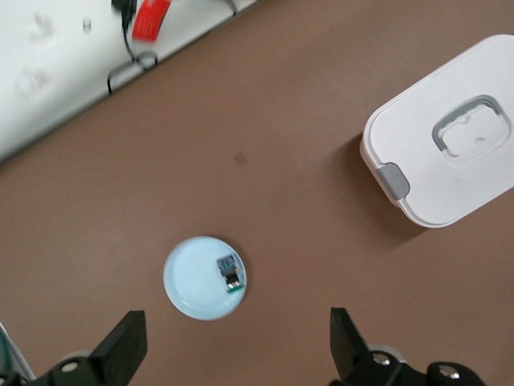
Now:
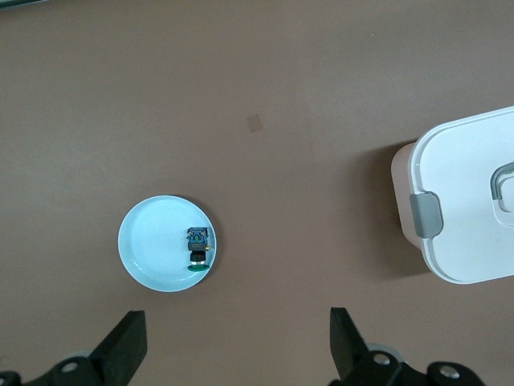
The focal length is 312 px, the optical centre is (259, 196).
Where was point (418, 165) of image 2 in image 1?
[371, 146]
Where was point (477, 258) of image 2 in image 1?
[448, 201]
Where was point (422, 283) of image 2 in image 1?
[423, 240]
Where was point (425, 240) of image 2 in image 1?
[400, 201]
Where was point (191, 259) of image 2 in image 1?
[227, 284]
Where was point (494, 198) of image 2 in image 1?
[441, 149]
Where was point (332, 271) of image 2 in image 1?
[346, 255]
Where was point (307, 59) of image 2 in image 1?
[264, 95]
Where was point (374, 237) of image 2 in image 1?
[370, 215]
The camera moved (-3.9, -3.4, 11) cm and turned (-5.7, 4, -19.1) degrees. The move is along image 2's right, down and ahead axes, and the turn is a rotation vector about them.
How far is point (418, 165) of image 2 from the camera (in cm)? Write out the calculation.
Match in image 1: (371, 146)
Lens distortion: small
With the camera's turn undone = (371, 146) rotated by (5.7, -4, 19.1) degrees = (364, 152)
Disparity in x = 364 - 418 = -54 px
Pixels from centre = 364 - 259 = 105 px
Depth = (focal length * move right - pixels from centre * move ahead) / disparity = (312 * (-3.9) - 105 * 11) / (-54) = (-1216.8 - 1155) / (-54) = -2371.8 / (-54) = 43.9 cm
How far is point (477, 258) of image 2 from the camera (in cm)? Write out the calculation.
Match in image 1: (448, 201)
Lens distortion: small
With the camera's turn undone = (448, 201) rotated by (5.7, -4, 19.1) degrees = (412, 226)
Disparity in x = 412 - 477 = -65 px
Pixels from centre = 412 - 259 = 153 px
Depth = (focal length * move right - pixels from centre * move ahead) / disparity = (312 * (-3.9) - 153 * 11) / (-65) = (-1216.8 - 1683) / (-65) = -2899.8 / (-65) = 44.6 cm
